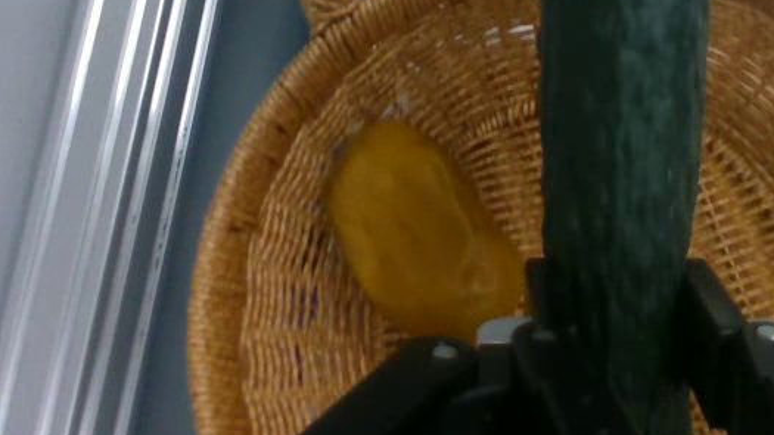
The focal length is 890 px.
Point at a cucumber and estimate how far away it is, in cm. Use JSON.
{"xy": [628, 58], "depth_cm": 14.6}
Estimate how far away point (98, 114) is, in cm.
39.2
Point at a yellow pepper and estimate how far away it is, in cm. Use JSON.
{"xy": [417, 232], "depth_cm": 33.6}
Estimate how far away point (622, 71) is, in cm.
14.6
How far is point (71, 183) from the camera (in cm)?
38.2
